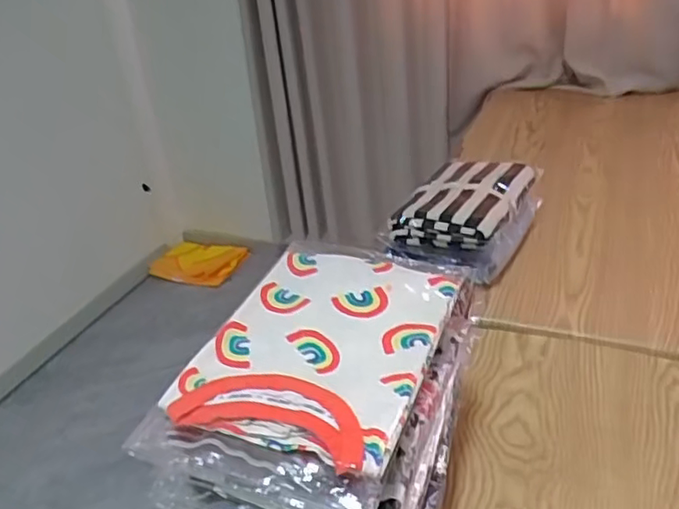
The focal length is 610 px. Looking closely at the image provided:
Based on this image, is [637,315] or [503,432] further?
[637,315]

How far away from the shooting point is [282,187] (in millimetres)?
2377

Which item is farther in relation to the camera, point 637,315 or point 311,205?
point 311,205

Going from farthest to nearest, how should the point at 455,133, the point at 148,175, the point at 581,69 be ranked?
the point at 148,175, the point at 455,133, the point at 581,69

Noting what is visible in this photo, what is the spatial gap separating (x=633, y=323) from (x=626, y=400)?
420mm

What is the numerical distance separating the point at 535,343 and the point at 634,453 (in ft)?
0.691

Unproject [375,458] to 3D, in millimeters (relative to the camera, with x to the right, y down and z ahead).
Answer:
(26, 144, 432)

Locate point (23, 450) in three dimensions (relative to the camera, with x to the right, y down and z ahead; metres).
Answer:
(-0.948, 0.589, 1.833)

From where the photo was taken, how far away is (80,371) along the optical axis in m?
2.106

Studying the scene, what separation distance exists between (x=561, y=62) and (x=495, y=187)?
106.4cm

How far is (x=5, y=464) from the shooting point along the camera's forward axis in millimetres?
1799

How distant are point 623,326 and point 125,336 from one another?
1.755 metres

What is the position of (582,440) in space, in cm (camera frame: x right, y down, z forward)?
(28.0, 21.4, 70.3)

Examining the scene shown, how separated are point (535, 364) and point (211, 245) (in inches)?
80.51

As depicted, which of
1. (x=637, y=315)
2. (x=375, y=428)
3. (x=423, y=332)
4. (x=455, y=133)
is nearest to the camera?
(x=375, y=428)

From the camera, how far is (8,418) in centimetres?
197.3

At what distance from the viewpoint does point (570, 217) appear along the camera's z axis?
1.195 metres

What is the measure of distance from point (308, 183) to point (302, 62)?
18.05 inches

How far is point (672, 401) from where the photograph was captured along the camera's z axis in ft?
2.453

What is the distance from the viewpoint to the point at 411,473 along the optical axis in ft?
1.635

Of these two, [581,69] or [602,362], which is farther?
[581,69]

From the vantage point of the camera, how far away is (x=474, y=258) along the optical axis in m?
0.946

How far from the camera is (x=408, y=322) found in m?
0.556
